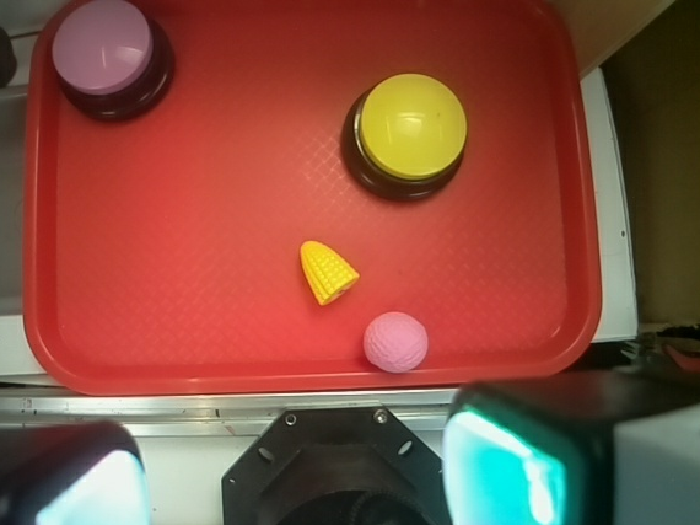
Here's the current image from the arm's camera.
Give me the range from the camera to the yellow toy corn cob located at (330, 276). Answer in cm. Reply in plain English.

Relative to the camera, the yellow toy corn cob located at (330, 276) sits at a depth of 26.9 cm.

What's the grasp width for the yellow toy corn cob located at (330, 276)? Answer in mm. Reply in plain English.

The yellow toy corn cob located at (330, 276) has a width of 28 mm.

